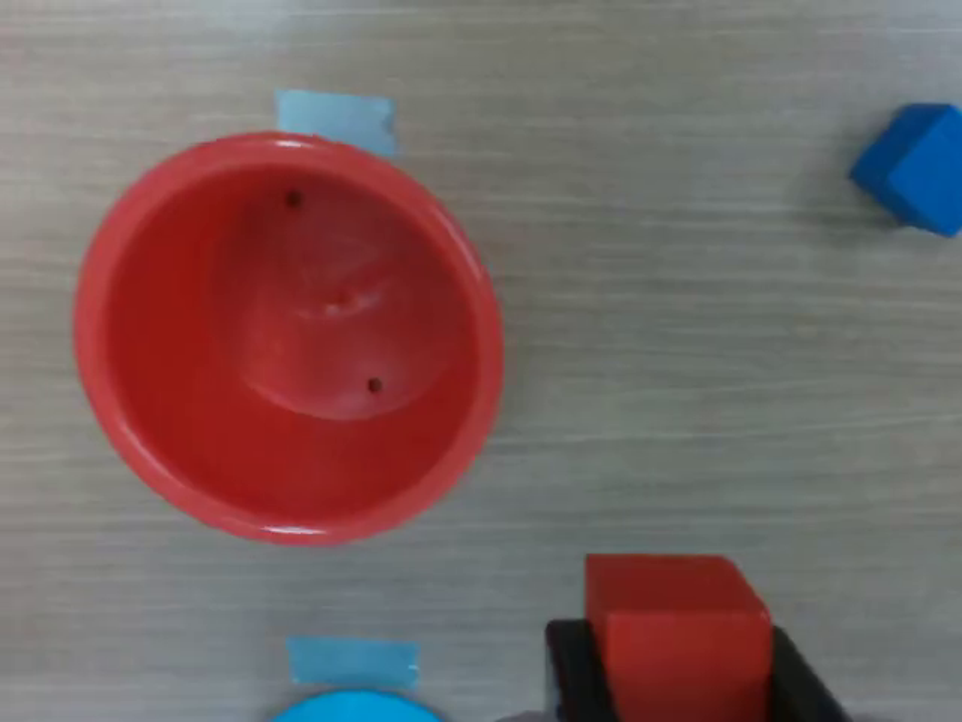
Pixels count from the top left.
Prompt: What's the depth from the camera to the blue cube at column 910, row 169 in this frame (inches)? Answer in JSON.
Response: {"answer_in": 9.5}

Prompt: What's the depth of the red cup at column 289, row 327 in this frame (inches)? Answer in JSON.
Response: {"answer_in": 10.8}

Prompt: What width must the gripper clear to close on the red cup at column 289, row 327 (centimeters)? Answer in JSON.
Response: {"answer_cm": 9.5}

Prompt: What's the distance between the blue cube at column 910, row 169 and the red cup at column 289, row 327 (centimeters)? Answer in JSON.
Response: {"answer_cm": 17.7}

